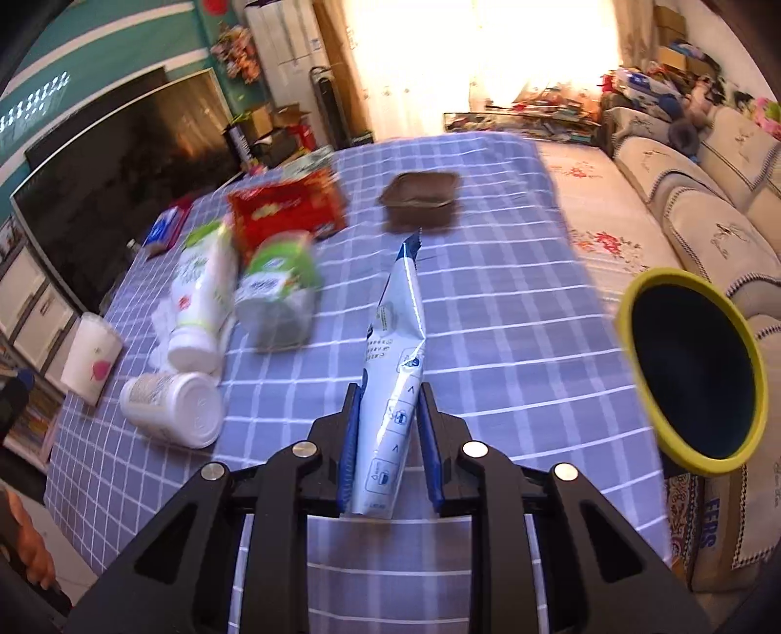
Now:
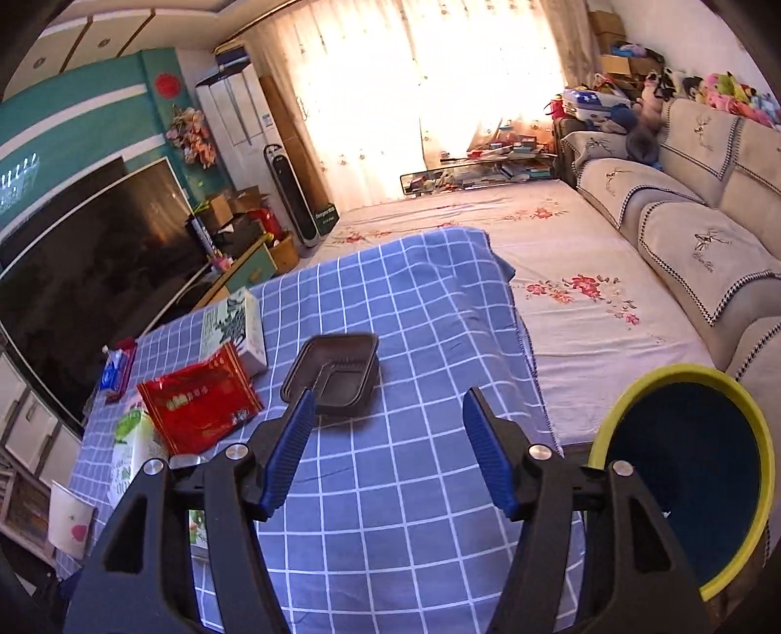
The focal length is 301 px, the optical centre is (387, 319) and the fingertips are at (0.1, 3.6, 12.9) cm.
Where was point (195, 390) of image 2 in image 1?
[287, 201]
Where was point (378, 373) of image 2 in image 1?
[455, 206]
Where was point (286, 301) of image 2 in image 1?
[365, 161]
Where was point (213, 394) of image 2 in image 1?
[302, 207]
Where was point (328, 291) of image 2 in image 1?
[406, 157]
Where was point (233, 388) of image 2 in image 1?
[323, 204]
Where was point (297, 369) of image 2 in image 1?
[391, 189]
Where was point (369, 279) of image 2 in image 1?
[442, 154]
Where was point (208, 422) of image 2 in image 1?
[292, 231]
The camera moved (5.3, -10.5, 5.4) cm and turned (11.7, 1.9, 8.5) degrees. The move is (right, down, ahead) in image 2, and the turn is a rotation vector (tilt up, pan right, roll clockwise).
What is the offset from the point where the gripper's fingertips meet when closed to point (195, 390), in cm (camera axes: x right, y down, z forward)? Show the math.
Same point in image 1: (287, 201)
Lens distortion: too large to triangulate
Depth by eye ≈ 22.3 cm
Right of the camera ≈ -17.1 cm
Down from the camera ≈ 6.4 cm
From the fingertips = (right, down, depth) − fingertips = (-17.1, 6.4, 22.3) − (0.1, 3.6, 12.9) = (-17.2, 2.8, 9.4) cm
Between the fingers? no
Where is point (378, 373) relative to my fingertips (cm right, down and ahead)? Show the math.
Same point in image 1: (455, 206)
Lens distortion: too large to triangulate
Depth by eye ≈ 24.2 cm
Right of the camera = (x − centre x) × depth ÷ focal length = (378 − 387) × 24.2 ÷ 301 = -0.7 cm
Down from the camera = (y − centre y) × depth ÷ focal length = (373 − 319) × 24.2 ÷ 301 = 4.3 cm
From the fingertips = (right, down, depth) − fingertips = (-0.7, 4.3, 24.2) − (0.1, 3.6, 12.9) = (-0.8, 0.7, 11.3) cm
Between the fingers? no
